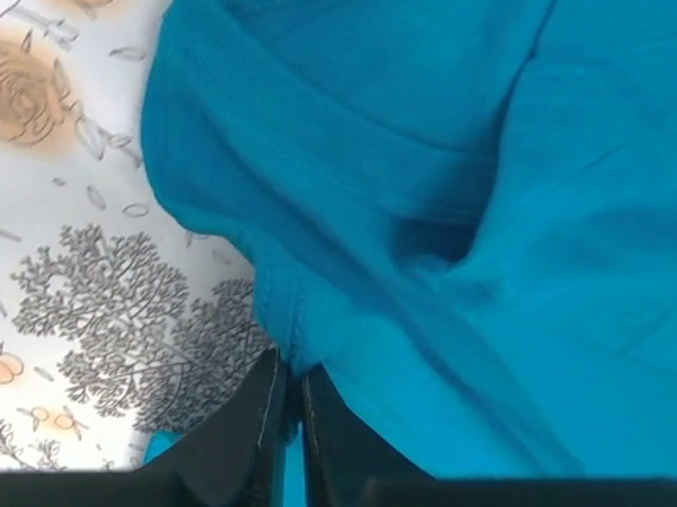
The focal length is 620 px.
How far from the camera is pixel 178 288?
0.196 meters

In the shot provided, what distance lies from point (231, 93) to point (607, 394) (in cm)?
15.8

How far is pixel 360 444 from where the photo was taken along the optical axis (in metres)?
0.088

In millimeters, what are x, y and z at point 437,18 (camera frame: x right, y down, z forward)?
(25, -59, 160)

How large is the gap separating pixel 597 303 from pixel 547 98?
2.58 inches

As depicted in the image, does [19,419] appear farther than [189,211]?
Yes

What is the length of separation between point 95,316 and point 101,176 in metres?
0.050

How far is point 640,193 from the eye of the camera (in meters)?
0.182

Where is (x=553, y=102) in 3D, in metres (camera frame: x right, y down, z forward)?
(0.057, -0.040, 0.171)

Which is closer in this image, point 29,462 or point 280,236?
point 280,236

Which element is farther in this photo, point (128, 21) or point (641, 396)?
point (641, 396)

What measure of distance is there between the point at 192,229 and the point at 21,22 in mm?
69

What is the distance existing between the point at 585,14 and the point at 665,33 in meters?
0.023

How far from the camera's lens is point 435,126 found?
172 mm

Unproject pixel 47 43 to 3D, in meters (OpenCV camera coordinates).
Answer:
(-0.076, -0.055, 0.158)

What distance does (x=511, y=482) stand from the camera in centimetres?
3.2

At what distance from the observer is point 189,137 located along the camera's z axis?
0.545 feet

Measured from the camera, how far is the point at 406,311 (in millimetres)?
187

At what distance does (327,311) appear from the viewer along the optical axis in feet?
0.596

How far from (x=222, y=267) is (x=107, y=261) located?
1.41 inches

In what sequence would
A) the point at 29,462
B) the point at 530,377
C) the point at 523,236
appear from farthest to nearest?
the point at 29,462 → the point at 530,377 → the point at 523,236

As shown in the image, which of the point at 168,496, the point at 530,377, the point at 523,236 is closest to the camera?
the point at 168,496

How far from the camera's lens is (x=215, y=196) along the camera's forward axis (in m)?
0.171
